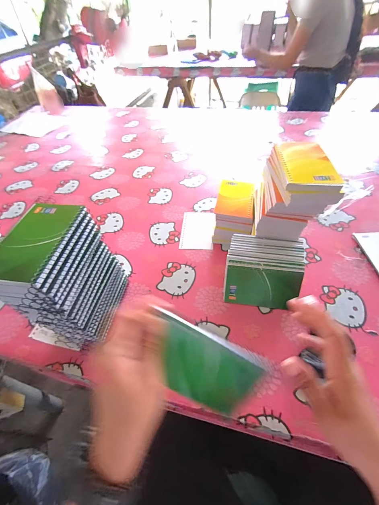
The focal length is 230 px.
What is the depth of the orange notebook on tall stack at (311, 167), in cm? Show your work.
Edges: (274, 146), (340, 191)
Real size ≈ 13.0 cm
Size in the image = sqrt((340 - 274)^2 + (191 - 146)^2) = 80 px
Distance = focal length * real size / size in the image = 230 * 13.0 / 80 = 37.4 cm
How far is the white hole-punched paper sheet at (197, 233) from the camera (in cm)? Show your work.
Edges: (197, 212), (197, 250)
Real size ≈ 9.4 cm
Size in the image = 250 - 212 = 38 px
Distance = focal length * real size / size in the image = 230 * 9.4 / 38 = 56.9 cm
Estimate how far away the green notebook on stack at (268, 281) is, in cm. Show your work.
Edges: (224, 280), (300, 288)
Real size ≈ 14.2 cm
Size in the image = sqrt((300 - 224)^2 + (288 - 280)^2) = 76 px
Distance = focal length * real size / size in the image = 230 * 14.2 / 76 = 43.0 cm
